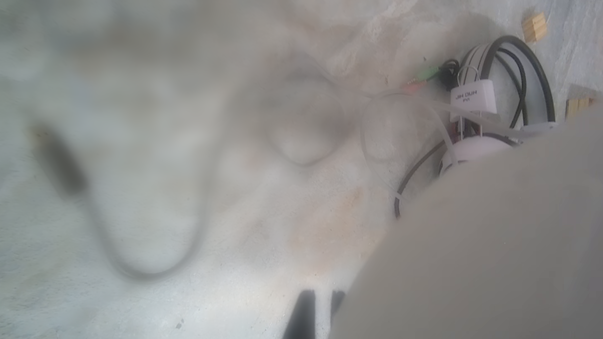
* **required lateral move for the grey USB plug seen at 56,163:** Left.
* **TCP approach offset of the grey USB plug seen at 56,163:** 98 mm.
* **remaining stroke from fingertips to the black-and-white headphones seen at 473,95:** 222 mm.
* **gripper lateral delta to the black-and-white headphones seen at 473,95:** 165 mm right.
